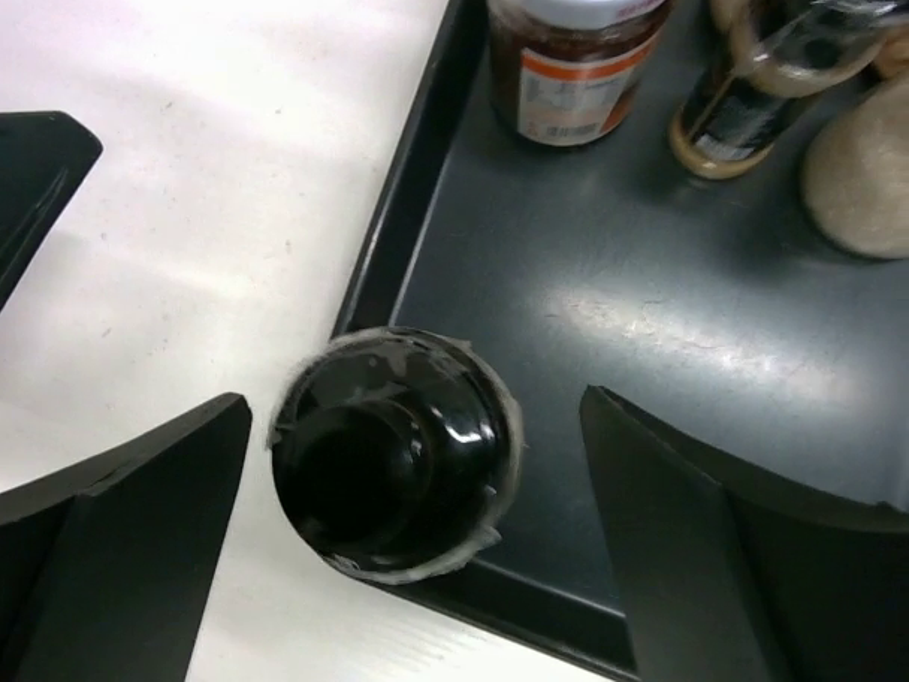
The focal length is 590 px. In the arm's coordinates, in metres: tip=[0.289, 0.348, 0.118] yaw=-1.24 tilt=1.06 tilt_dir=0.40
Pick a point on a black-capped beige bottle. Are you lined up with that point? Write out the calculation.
Black-capped beige bottle: at (389, 449)
Spot straight below the gripper: (413, 404)
Offset right in the picture ≈ 0.002 m
Offset up in the picture ≈ -0.010 m
Picture right, in the arm's axes = (cos(yaw), sin(yaw)) = (cos(-1.24), sin(-1.24)) = (0.325, -0.946)
Picture up, in the arm's axes = (-sin(yaw), cos(yaw)) = (0.946, 0.325)
Move = offset right × picture right + offset up × picture up = 0.002 × (0.325, -0.946) + (-0.010) × (0.946, 0.325) = (-0.009, -0.005) m
New position = tip + move = (0.289, 0.348) + (-0.009, -0.005) = (0.280, 0.343) m
Distance to move = √((-0.009)² + (-0.005)²) = 0.010 m
Lined up (within 0.02 m)? 0.010 < 0.02, so yes
